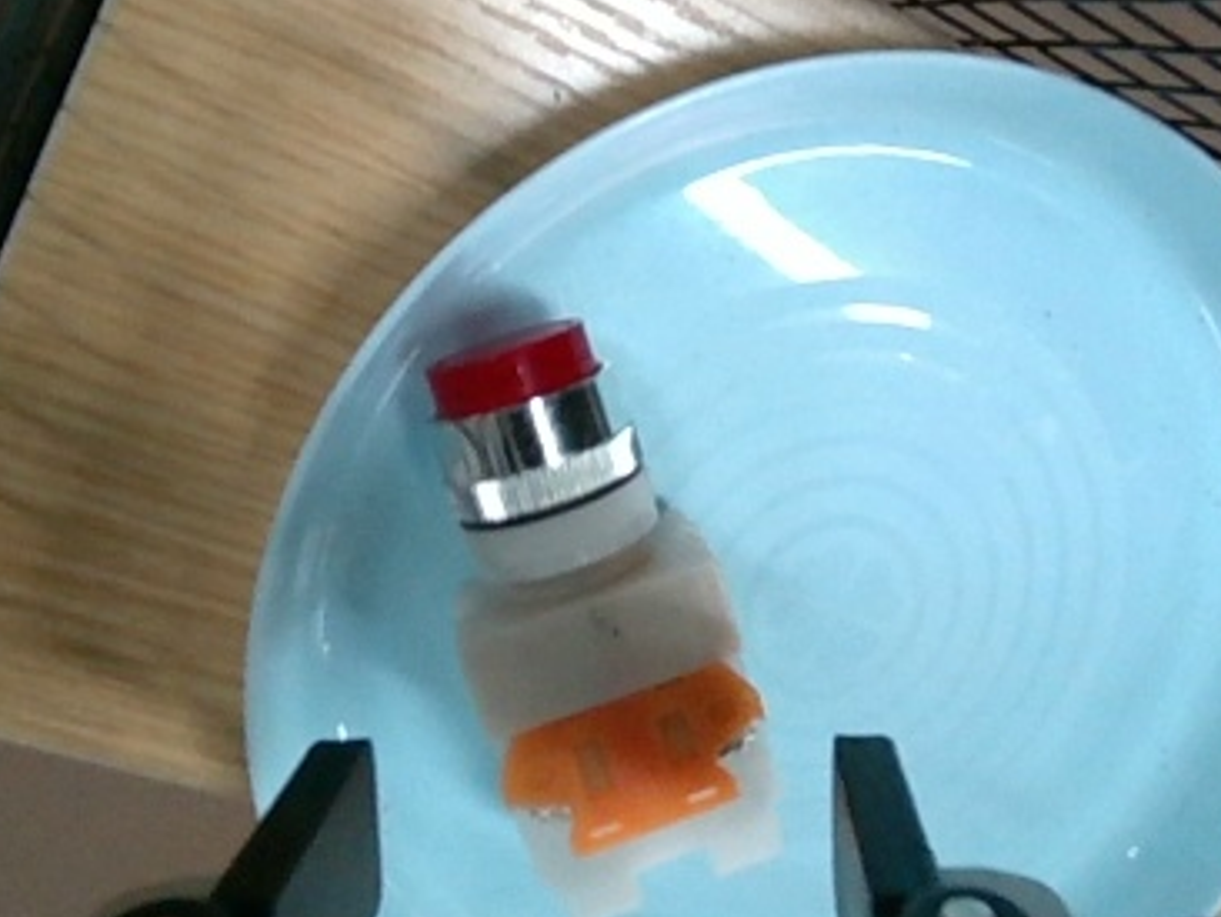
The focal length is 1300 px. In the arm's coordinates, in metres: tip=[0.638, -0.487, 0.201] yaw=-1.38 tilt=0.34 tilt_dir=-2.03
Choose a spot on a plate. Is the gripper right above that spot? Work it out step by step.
Plate: at (1045, 468)
Going straight down, the gripper lands at: (590, 757)
Error right in the picture ≈ 0.088 m
Error up in the picture ≈ 0.016 m
Picture right, in the arm's axes = (cos(yaw), sin(yaw)) = (cos(-1.38), sin(-1.38)) = (0.190, -0.982)
Picture up, in the arm's axes = (-sin(yaw), cos(yaw)) = (0.982, 0.190)
Move = error right × picture right + error up × picture up = 0.088 × (0.190, -0.982) + 0.016 × (0.982, 0.190) = (0.032, -0.083) m
Goal = tip + move = (0.638, -0.487) + (0.032, -0.083) = (0.670, -0.570) m
Distance to move = √(0.032² + (-0.083)²) = 0.089 m
Lined up (within 0.02 m)? 0.089 ≥ 0.02, so no
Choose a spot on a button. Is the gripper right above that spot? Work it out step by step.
Button: at (578, 618)
Going straight down, the gripper lands at: (590, 757)
Error right in the picture ≈ -0.001 m
Error up in the picture ≈ 0.018 m
Picture right, in the arm's axes = (cos(yaw), sin(yaw)) = (cos(-1.38), sin(-1.38)) = (0.190, -0.982)
Picture up, in the arm's axes = (-sin(yaw), cos(yaw)) = (0.982, 0.190)
Move = error right × picture right + error up × picture up = -0.001 × (0.190, -0.982) + 0.018 × (0.982, 0.190) = (0.017, 0.004) m
Goal = tip + move = (0.638, -0.487) + (0.017, 0.004) = (0.655, -0.483) m
Distance to move = √(0.017² + 0.004²) = 0.017 m
Lined up (within 0.02 m)? 0.017 < 0.02, so yes
